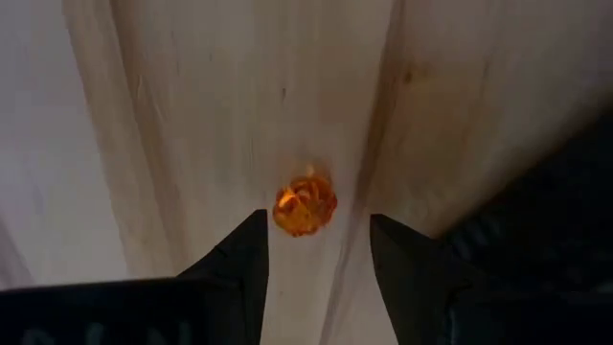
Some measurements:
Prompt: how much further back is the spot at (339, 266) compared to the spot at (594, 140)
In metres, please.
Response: about 0.034 m

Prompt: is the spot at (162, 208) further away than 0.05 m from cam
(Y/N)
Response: Y

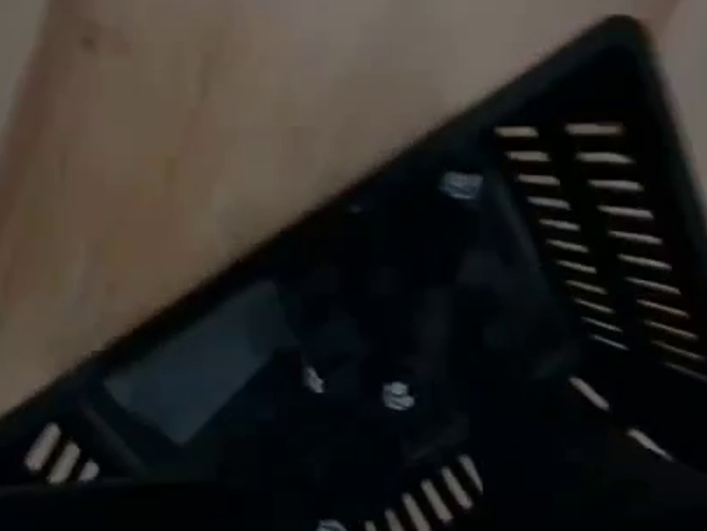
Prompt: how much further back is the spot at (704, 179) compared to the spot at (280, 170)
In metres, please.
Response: about 0.033 m

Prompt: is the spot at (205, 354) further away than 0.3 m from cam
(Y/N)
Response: N

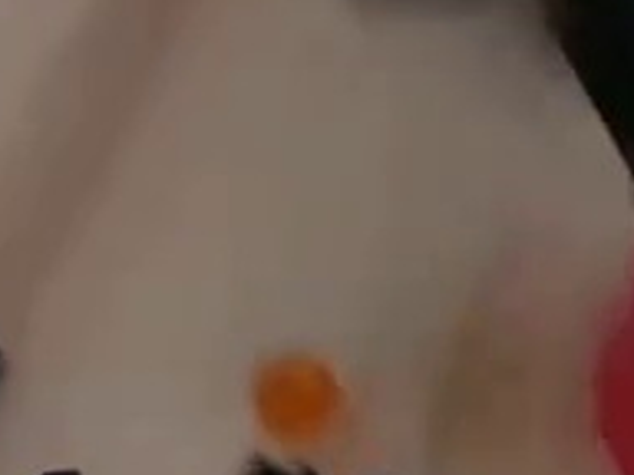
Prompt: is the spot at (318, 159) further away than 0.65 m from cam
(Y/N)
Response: N

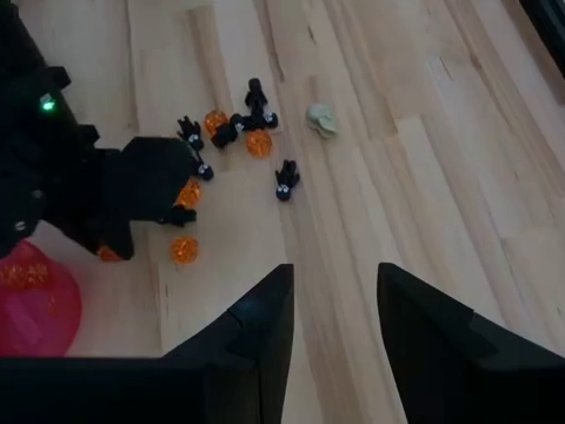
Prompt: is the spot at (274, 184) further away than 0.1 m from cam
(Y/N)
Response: Y

